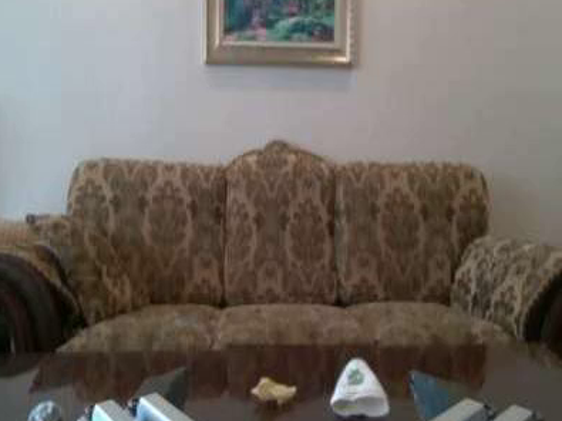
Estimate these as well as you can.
Prompt: Relative to the packet located at (359, 388), how far back does point (113, 96) sit? I need it in metres. Tell me briefly.
Response: About 1.68 meters further away.

Prompt: What's the camera depth reading for point (167, 332)? I need it in metres. Tell me briefly.
Response: 1.62 meters.

Prompt: Camera-to-point (269, 296) range? I need it in metres. Tell me briefly.
Response: Depth: 2.15 meters.

